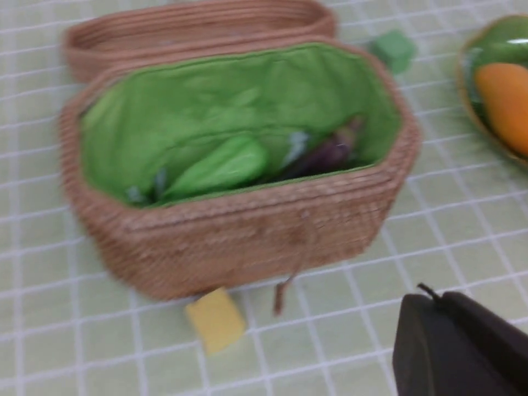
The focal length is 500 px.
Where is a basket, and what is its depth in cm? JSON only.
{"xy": [233, 240], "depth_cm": 34.3}
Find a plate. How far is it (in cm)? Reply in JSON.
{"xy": [516, 40], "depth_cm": 55.9}
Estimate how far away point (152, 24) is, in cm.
51.3
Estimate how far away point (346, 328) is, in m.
0.412
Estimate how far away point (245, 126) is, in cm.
46.8
